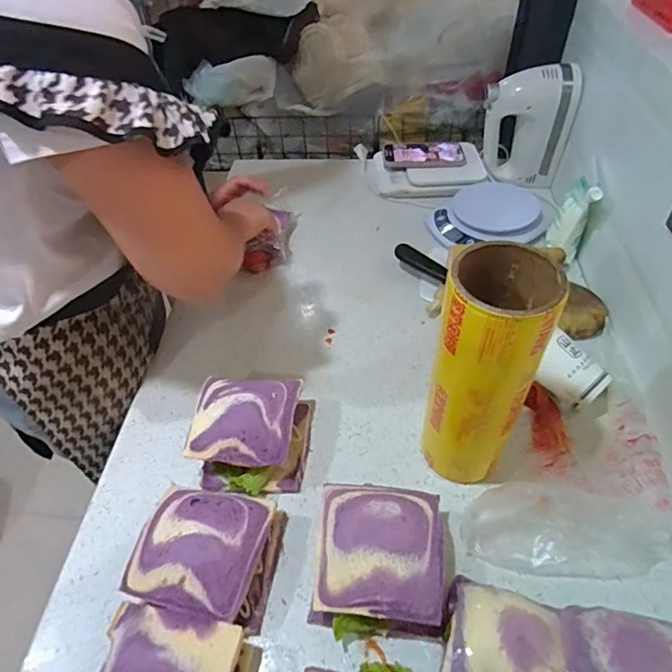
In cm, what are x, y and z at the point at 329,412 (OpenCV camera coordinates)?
(-0.8, 9.4, 60.7)

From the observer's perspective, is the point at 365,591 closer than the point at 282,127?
Yes

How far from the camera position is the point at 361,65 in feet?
3.38

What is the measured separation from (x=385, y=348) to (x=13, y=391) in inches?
18.05

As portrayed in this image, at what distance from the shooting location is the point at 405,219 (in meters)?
0.84

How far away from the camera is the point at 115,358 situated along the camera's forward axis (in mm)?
598

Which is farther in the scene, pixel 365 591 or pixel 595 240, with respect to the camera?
pixel 595 240

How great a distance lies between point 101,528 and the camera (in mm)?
522

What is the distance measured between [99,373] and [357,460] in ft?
1.06

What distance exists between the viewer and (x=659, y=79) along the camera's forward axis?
0.62 m

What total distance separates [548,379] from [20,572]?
1439 millimetres

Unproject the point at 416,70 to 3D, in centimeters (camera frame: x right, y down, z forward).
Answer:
(16.3, -54.1, 98.9)

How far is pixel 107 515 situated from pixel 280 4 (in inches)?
41.37

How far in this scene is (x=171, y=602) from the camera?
1.398 ft

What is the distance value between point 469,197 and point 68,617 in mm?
782

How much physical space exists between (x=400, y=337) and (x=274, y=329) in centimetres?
17.9

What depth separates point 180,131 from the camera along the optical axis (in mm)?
378

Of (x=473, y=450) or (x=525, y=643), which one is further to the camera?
(x=473, y=450)

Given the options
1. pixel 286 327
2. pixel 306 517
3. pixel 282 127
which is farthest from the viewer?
pixel 282 127

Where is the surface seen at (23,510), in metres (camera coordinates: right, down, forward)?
(-0.875, 0.488, 1.381)

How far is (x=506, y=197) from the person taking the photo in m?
0.82

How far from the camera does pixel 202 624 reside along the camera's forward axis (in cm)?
41.1

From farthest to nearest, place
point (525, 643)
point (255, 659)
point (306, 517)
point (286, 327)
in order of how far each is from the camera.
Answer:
1. point (286, 327)
2. point (306, 517)
3. point (255, 659)
4. point (525, 643)
